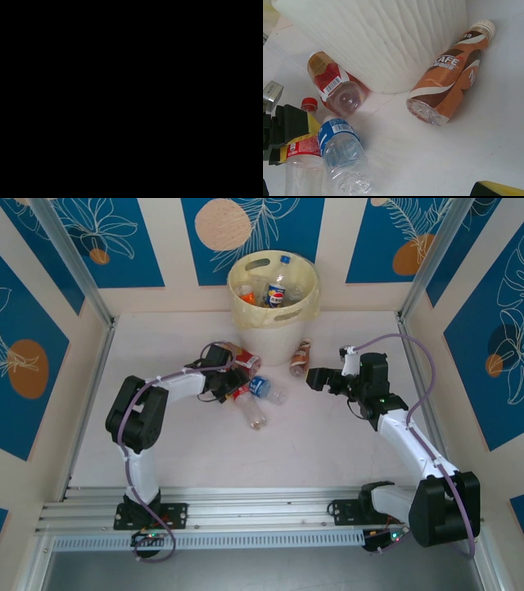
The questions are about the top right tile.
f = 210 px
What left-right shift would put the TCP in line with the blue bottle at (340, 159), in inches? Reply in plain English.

To be in line with the blue bottle at (340, 159), the fingertips should slide 1.4 in to the left.

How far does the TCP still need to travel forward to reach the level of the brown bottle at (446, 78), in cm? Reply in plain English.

Along the tool axis, the brown bottle at (446, 78) sits beyond the tool tip by 17.3 cm.

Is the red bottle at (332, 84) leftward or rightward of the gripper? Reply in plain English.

Aligning the TCP with the red bottle at (332, 84) requires a shift to the left.

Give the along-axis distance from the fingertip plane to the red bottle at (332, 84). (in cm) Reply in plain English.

Counting only the direction the gripper points, the red bottle at (332, 84) is ahead of the jaw tips by 25.8 cm.

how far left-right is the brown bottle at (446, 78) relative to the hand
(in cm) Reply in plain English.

The horizontal offset in the image from the tool tip to the brown bottle at (446, 78) is 9.3 cm to the right.

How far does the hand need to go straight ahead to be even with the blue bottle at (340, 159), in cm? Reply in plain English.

The approach depth from the fingertips to the blue bottle at (340, 159) is about 14.4 cm.

